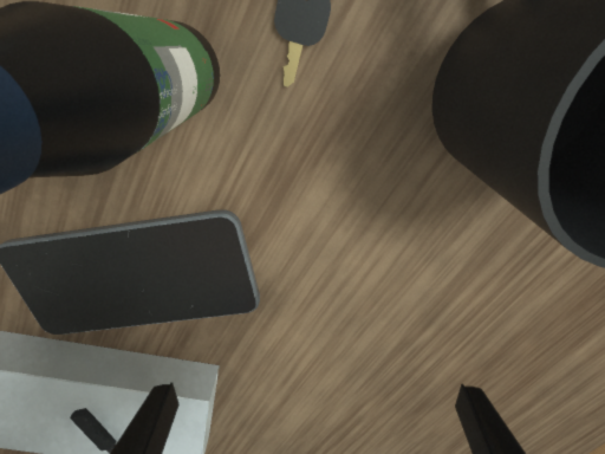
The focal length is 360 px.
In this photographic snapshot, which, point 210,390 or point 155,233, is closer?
point 155,233

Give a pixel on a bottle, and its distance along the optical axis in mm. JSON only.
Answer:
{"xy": [92, 86], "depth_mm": 84}

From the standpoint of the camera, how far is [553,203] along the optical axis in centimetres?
16.2

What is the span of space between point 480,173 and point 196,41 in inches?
5.41

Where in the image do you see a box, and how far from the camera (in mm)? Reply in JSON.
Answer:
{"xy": [97, 387], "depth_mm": 249}

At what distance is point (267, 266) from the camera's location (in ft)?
0.791

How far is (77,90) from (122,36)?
29 mm

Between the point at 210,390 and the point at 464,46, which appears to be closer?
the point at 464,46

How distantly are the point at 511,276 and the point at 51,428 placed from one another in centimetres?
35.0

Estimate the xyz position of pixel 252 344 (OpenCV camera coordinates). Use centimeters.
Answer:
(-3.8, 8.9, 27.4)

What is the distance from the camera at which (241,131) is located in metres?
0.200

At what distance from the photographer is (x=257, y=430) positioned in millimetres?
321

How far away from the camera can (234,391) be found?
298 mm

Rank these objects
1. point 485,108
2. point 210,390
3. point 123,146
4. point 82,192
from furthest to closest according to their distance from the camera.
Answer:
point 210,390 > point 82,192 > point 485,108 > point 123,146

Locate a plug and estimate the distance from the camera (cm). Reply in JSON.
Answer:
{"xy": [93, 429], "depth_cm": 26.0}

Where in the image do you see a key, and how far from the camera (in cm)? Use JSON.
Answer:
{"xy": [300, 28], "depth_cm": 17.4}

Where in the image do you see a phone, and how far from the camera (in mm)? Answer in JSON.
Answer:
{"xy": [134, 273], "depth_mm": 235}

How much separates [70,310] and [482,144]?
0.271 m

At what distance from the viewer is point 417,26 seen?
17.6cm

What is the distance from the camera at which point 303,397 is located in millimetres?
300

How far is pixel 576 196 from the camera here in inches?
6.47

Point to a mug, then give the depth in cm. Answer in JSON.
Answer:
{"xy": [522, 109], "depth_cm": 11.0}

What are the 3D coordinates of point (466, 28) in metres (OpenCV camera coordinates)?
(0.079, -0.095, 0.174)
